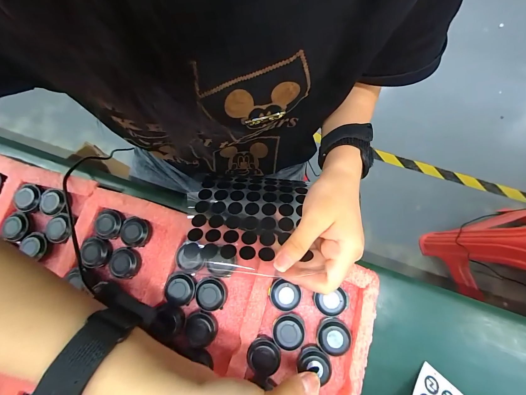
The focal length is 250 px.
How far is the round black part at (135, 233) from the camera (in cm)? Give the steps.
Edges: (119, 232), (151, 232)
Physical size ≈ 3.2 cm
Size in the image = 151 - 119 = 32 px
Depth = focal length * physical size / size in the image = 250 * 3.2 / 32 = 25.0 cm
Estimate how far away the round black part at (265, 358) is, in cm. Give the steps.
Edges: (263, 335), (263, 377)
Physical size ≈ 3.8 cm
Size in the image = 377 - 335 = 42 px
Depth = focal length * physical size / size in the image = 250 * 3.8 / 42 = 22.6 cm
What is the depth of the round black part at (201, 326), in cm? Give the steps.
Edges: (200, 310), (200, 347)
Physical size ≈ 3.5 cm
Size in the image = 347 - 310 = 37 px
Depth = focal length * physical size / size in the image = 250 * 3.5 / 37 = 23.6 cm
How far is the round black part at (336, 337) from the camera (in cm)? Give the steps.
Edges: (334, 318), (334, 356)
Physical size ≈ 3.4 cm
Size in the image = 356 - 318 = 38 px
Depth = focal length * physical size / size in the image = 250 * 3.4 / 38 = 22.4 cm
